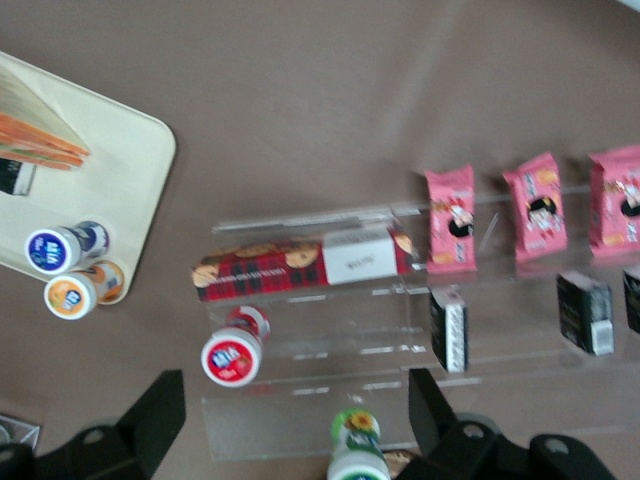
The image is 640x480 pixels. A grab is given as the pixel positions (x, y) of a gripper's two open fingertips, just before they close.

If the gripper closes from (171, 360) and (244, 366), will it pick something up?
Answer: No

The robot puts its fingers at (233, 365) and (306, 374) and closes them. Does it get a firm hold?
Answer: No

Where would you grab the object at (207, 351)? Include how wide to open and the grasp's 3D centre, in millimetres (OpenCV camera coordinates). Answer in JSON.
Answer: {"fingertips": [[204, 330], [271, 363]], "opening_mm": 78, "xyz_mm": [-90, 111, 400]}

